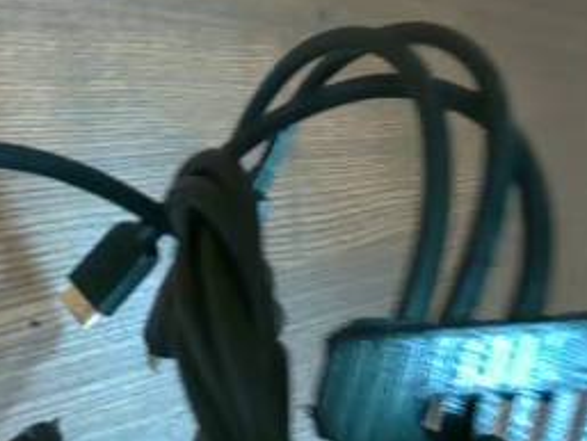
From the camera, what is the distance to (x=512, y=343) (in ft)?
0.356

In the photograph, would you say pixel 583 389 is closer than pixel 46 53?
Yes

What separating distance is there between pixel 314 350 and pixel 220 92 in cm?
12.2

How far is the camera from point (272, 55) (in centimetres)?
32.4

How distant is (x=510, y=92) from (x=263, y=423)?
412 millimetres

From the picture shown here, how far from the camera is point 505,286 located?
0.462 meters

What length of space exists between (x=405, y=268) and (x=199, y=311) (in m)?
0.279

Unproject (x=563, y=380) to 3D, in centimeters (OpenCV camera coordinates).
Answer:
(3.8, 2.3, 10.6)

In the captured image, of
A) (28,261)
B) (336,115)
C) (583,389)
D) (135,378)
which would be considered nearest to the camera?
(583,389)

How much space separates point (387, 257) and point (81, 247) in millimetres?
174

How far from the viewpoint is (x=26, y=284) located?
237 mm

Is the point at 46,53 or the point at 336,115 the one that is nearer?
the point at 46,53

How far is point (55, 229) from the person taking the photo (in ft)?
0.805

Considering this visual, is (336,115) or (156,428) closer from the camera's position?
(156,428)

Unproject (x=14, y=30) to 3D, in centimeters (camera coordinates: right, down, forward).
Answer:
(-9.1, -6.2, 23.8)

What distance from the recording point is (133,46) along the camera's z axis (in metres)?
0.271

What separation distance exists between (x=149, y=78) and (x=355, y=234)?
13.2cm

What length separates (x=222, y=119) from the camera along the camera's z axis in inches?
11.92

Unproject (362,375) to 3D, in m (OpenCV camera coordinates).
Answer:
(0.010, 0.023, 0.112)

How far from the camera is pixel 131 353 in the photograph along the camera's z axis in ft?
0.871

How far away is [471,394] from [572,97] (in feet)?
1.609

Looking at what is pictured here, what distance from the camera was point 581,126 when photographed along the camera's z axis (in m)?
0.558

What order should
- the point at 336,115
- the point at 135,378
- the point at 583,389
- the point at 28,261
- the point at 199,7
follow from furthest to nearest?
1. the point at 336,115
2. the point at 199,7
3. the point at 135,378
4. the point at 28,261
5. the point at 583,389
